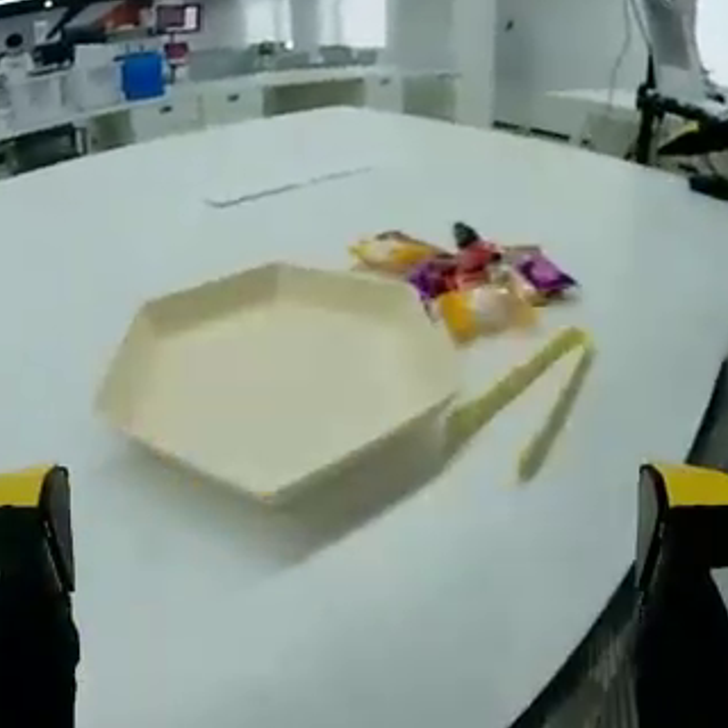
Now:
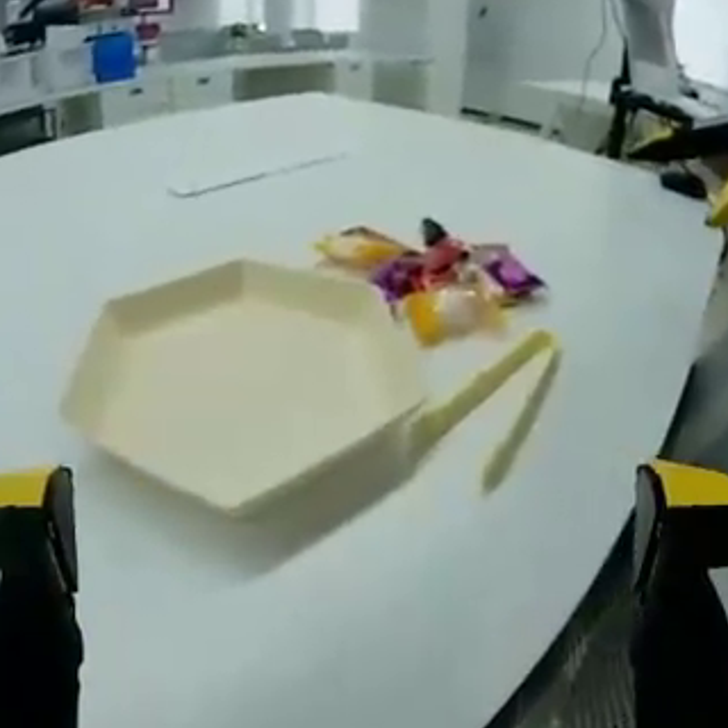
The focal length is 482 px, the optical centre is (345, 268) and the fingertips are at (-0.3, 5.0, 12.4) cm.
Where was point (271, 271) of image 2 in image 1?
[307, 274]
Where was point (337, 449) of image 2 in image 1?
[370, 440]
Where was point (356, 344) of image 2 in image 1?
[389, 342]
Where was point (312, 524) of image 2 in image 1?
[346, 514]
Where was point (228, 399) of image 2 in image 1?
[263, 394]
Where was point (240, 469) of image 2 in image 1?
[273, 460]
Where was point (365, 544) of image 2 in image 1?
[399, 534]
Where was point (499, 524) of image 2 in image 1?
[533, 517]
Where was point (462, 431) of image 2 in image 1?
[496, 424]
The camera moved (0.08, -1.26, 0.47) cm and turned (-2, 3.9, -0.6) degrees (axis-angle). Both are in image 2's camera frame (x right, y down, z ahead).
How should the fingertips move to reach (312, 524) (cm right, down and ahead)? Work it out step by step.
In image 1: (346, 514)
Lens distortion: too large to triangulate
Depth by eye ≈ 20.9 cm
Right of the camera ≈ -1.6 cm
Down from the camera ≈ 12.4 cm
From the fingertips = (right, down, depth) − fingertips = (-1.6, 12.4, 20.9) − (-0.3, 5.0, 12.4) = (-1.3, 7.4, 8.5) cm
Between the fingers? no
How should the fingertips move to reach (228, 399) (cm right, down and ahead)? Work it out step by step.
In image 1: (263, 394)
Lens distortion: too large to triangulate
Depth by eye ≈ 27.9 cm
Right of the camera ≈ -7.1 cm
Down from the camera ≈ 7.9 cm
From the fingertips = (right, down, depth) − fingertips = (-7.1, 7.9, 27.9) − (-0.3, 5.0, 12.4) = (-6.8, 2.9, 15.5) cm
Between the fingers? no
